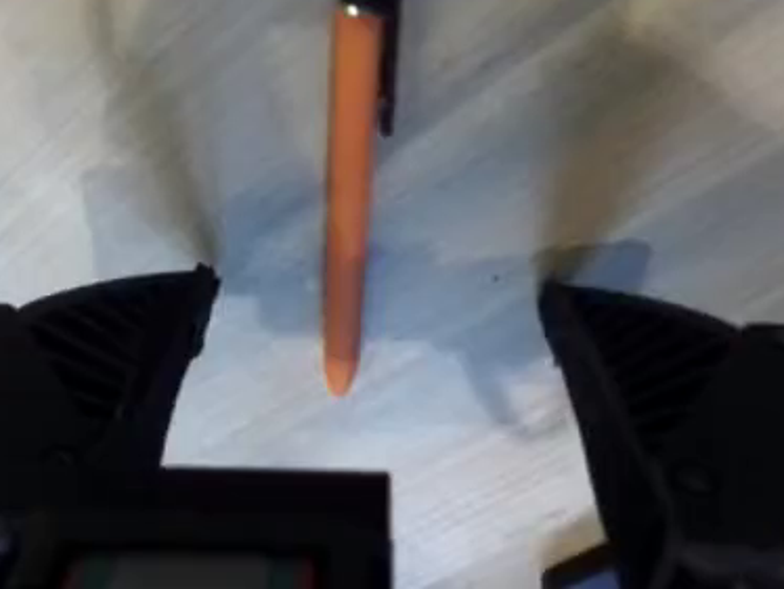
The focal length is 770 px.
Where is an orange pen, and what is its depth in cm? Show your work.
Pixel: (351, 168)
Edges: (327, 116), (392, 120)
Size in pixels = √((392 − 327)² + (120 − 116)²) = 65 px
Actual size ≈ 1.6 cm
Distance from the camera = focal length × actual size / size in pixels = 770 × 1.6 / 65 = 19.0 cm
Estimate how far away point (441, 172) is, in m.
0.199
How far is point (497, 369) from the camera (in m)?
0.233
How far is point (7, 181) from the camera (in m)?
0.206
